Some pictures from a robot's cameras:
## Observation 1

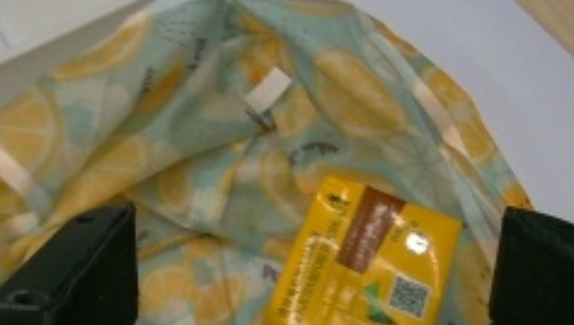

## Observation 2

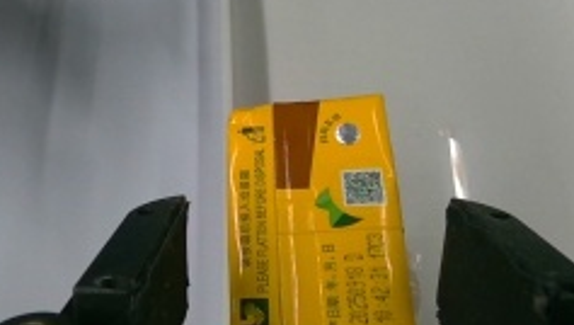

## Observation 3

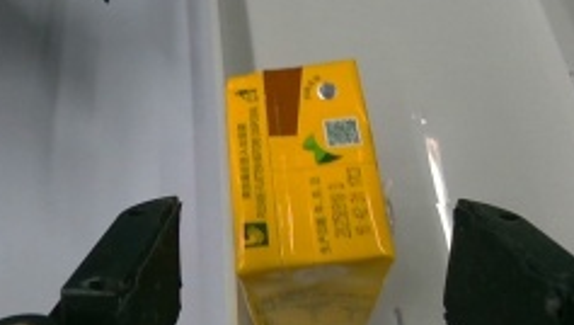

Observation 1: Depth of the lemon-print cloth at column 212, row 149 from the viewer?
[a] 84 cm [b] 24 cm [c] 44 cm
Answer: [b] 24 cm
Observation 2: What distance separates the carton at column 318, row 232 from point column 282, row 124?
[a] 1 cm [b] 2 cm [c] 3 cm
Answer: [c] 3 cm
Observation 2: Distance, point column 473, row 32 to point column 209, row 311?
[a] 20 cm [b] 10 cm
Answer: [a] 20 cm
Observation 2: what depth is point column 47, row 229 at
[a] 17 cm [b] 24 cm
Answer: [b] 24 cm
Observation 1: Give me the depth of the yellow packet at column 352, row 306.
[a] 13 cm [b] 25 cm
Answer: [a] 13 cm
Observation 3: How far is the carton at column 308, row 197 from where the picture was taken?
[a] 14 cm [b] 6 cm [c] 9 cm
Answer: [a] 14 cm
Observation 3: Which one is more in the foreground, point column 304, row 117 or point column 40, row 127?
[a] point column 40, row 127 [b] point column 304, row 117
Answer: [b] point column 304, row 117
